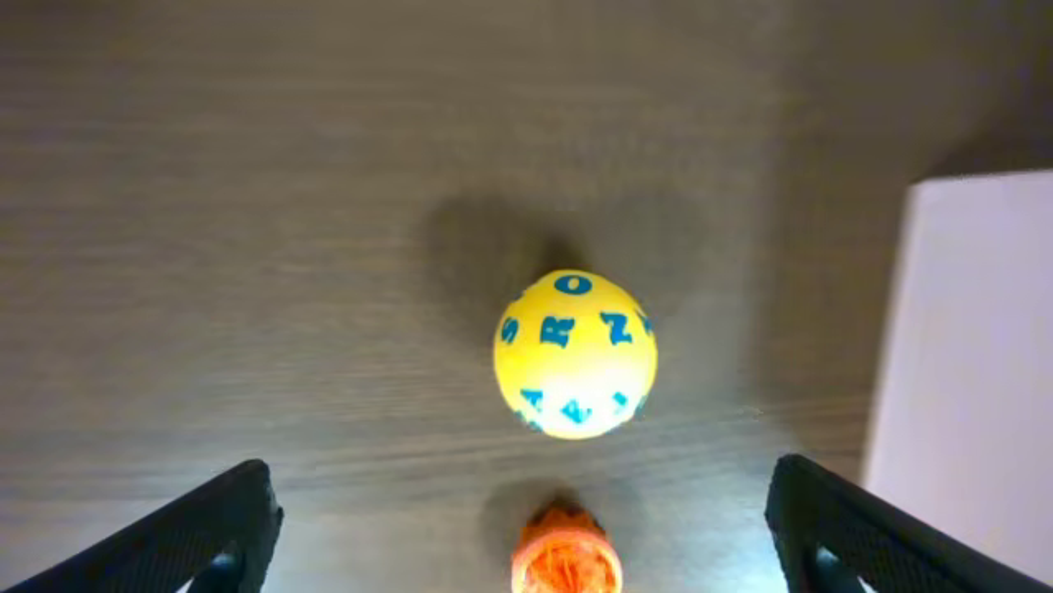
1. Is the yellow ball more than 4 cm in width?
yes
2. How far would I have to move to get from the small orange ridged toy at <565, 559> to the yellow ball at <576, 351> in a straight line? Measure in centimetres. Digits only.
11.5
